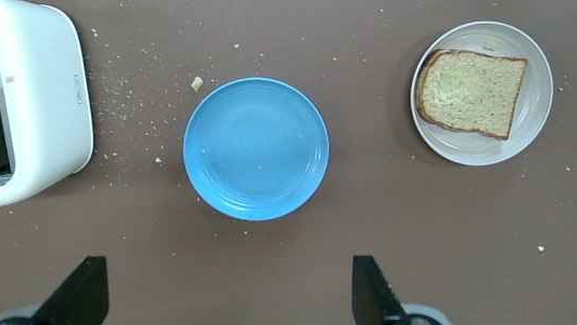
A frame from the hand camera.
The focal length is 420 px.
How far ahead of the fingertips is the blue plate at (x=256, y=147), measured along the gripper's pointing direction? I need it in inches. Around 16.5 inches.
